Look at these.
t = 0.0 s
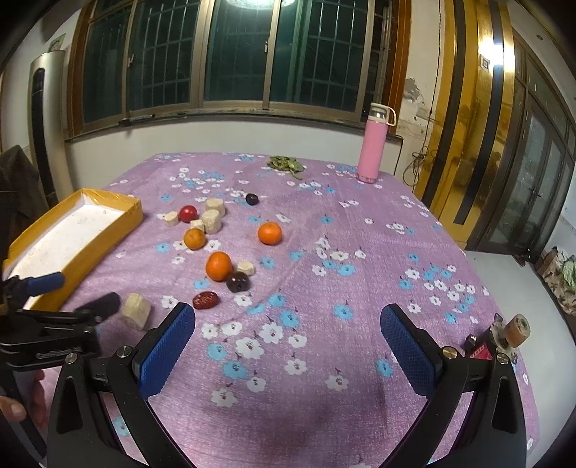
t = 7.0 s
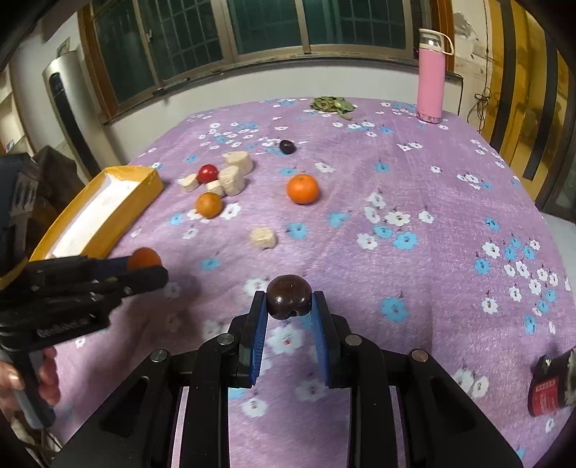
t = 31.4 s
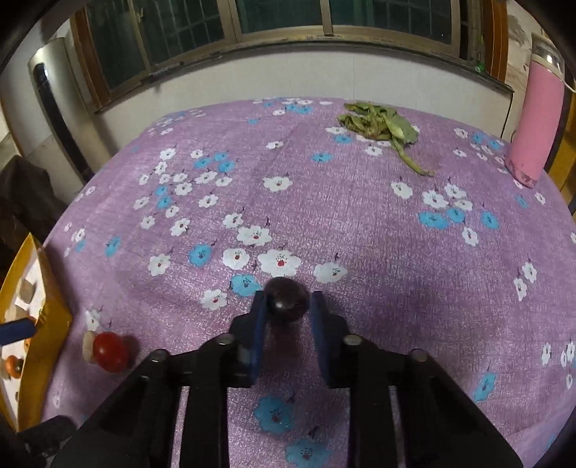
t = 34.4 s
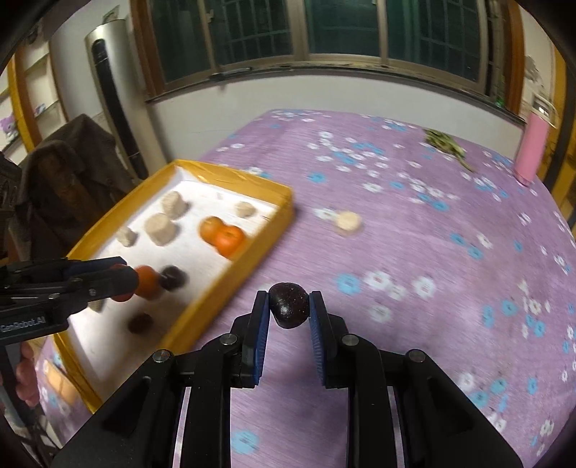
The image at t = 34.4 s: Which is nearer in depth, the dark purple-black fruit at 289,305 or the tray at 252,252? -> the dark purple-black fruit
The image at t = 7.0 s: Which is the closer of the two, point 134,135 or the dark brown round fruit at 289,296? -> the dark brown round fruit at 289,296
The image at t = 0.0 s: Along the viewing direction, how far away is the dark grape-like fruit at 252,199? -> roughly 16.4 inches
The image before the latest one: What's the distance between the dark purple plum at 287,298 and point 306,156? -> roughly 6.5 inches
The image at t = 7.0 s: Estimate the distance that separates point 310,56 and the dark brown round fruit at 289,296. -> roughly 51.3 inches
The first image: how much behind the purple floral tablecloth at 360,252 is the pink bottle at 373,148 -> roughly 8.7 inches
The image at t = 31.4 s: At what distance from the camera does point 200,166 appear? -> roughly 9.6 inches
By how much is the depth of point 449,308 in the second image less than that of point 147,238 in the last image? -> 4.8 inches
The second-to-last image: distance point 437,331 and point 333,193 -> roughly 5.3 inches
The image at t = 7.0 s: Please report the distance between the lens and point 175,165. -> roughly 15.1 inches
